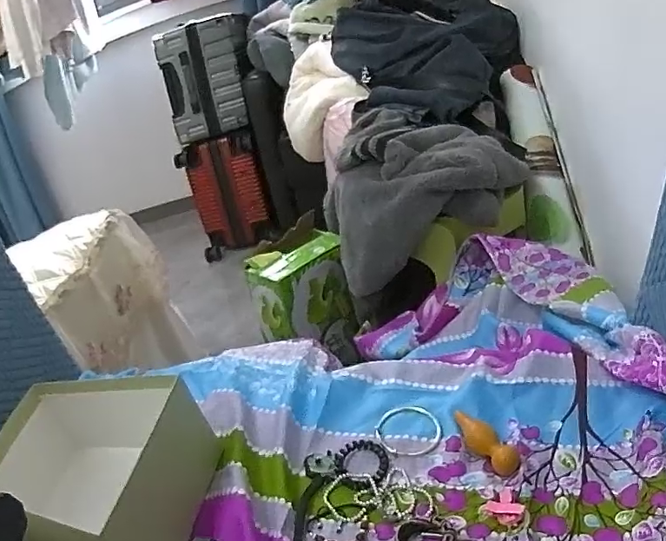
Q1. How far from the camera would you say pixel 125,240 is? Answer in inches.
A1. Roughly 38.5 in from the viewpoint.

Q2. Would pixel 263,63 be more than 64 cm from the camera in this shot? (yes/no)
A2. yes

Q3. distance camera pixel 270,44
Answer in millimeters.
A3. The camera is 1549 mm from pixel 270,44.

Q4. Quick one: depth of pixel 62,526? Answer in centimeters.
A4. Roughly 35.4 cm from the viewpoint.

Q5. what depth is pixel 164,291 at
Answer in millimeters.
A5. Roughly 1036 mm.

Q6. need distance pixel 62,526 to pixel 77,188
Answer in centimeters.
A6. Roughly 242.3 cm in a straight line.

